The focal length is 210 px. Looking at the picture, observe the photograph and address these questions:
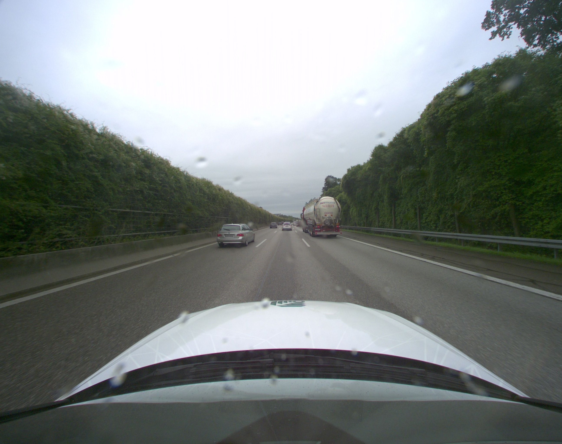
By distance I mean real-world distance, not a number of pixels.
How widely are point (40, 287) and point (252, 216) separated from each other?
34680 millimetres

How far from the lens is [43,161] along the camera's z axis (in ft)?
18.3

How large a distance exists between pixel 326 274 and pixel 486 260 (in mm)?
6528

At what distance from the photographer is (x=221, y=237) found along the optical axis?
1142cm

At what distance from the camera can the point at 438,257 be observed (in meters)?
8.57

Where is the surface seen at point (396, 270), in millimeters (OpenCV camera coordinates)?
(3395, 1487, 6383)

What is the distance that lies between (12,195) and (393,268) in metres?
10.2

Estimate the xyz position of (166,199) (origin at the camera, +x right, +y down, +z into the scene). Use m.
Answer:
(-6.50, -1.16, 11.52)

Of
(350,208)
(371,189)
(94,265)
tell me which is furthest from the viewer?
(350,208)

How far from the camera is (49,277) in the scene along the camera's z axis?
5209 millimetres

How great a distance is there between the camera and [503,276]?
5524mm

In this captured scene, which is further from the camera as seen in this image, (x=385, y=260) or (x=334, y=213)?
(x=334, y=213)

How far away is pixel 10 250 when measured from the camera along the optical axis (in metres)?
4.93

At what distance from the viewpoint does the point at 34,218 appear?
5.58 meters

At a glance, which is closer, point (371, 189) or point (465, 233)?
point (465, 233)

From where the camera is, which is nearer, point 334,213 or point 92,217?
point 92,217

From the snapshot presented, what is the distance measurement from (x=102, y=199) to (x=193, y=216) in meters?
6.79

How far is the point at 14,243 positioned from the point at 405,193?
21748mm

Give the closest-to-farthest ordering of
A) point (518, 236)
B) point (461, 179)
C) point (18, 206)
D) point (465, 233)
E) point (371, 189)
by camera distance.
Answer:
1. point (18, 206)
2. point (518, 236)
3. point (461, 179)
4. point (465, 233)
5. point (371, 189)

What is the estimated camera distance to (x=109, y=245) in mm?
7195

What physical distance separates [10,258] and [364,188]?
28229 millimetres

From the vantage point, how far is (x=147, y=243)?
30.1ft

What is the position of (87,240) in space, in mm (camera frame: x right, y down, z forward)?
(-5942, 597, 6344)
